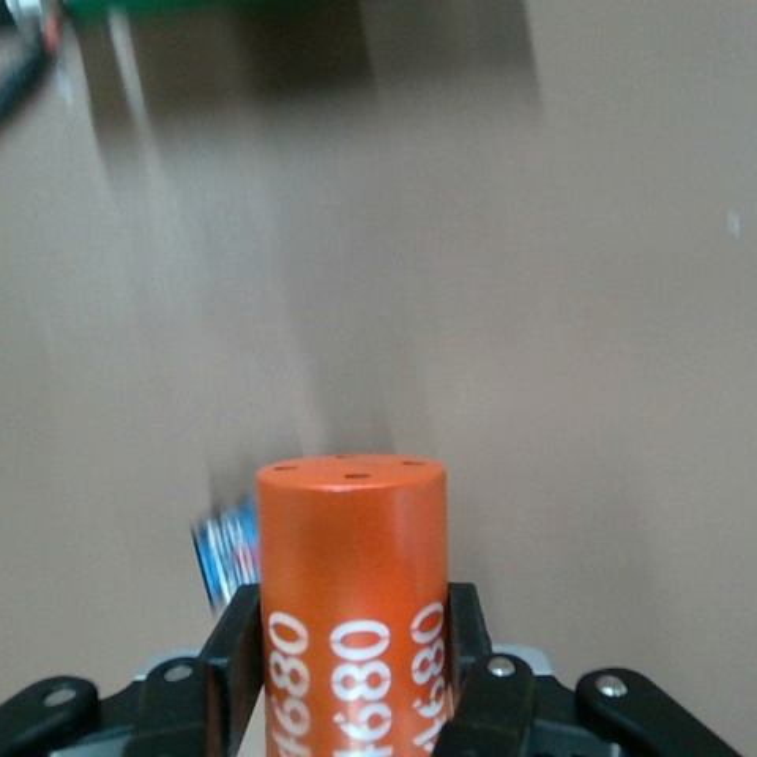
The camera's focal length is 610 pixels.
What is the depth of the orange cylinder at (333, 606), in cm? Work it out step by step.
True size ≈ 4.0 cm
Edge pixels: (262, 608), (445, 604)
Size in pixels = √((445 - 262)² + (608 - 604)²) = 183 px
Distance = focal length × true size / size in pixels = 610 × 4.0 / 183 = 13.3 cm
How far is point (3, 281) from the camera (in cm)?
24.9
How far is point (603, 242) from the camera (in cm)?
27.3
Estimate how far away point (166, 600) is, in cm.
25.6
